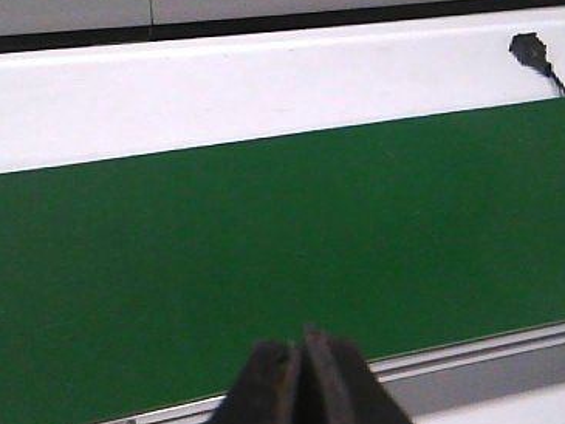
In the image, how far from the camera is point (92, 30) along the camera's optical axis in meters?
0.574

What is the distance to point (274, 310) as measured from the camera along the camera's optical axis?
14.06 inches

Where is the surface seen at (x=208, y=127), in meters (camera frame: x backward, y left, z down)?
(-0.529, 0.052, -0.059)

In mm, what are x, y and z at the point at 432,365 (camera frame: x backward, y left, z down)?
(-355, -71, 72)

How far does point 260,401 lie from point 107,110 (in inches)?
18.30

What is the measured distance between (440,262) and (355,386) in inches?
11.48

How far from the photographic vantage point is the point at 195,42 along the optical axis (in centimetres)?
58.8

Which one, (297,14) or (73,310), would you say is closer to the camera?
(73,310)

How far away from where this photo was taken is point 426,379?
36.5 centimetres

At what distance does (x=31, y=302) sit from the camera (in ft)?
1.156

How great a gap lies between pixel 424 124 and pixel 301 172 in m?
0.085

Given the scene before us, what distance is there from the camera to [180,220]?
0.388 metres

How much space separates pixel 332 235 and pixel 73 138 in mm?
218

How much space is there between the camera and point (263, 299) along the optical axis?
360mm

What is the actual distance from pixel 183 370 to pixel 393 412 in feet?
0.839

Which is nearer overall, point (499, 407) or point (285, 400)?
point (285, 400)

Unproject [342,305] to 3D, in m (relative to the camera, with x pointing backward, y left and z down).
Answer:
(-0.361, -0.029, 0.045)

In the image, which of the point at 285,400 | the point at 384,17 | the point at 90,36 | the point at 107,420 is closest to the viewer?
the point at 285,400

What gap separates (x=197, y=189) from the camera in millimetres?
402

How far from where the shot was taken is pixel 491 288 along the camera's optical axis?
1.221 feet

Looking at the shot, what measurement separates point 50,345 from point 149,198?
93mm

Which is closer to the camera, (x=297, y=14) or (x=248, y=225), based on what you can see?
(x=248, y=225)

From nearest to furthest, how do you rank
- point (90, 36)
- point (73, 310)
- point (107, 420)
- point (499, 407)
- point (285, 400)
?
1. point (285, 400)
2. point (107, 420)
3. point (73, 310)
4. point (499, 407)
5. point (90, 36)
